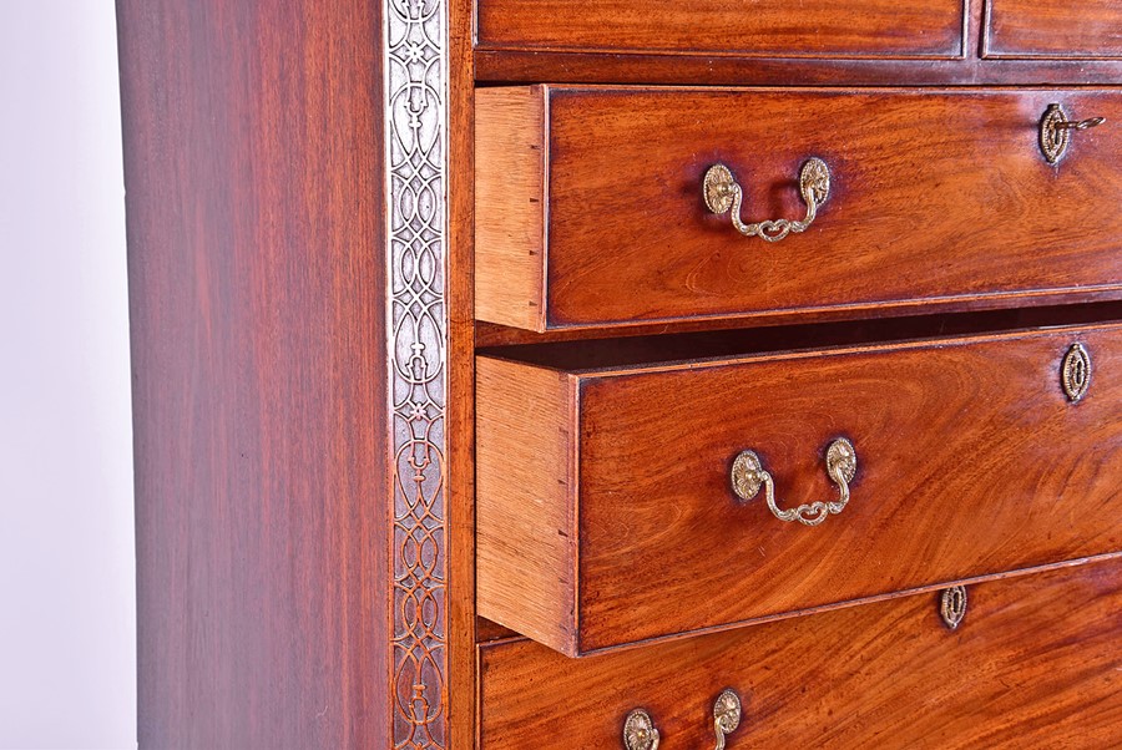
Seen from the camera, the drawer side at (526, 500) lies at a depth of 1.8 metres.
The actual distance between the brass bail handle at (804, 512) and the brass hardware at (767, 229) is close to 0.2 metres.
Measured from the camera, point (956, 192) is 1.9 metres away.
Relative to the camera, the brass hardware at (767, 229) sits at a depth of 1.8 metres.
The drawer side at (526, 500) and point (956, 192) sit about 0.4 metres from each other.
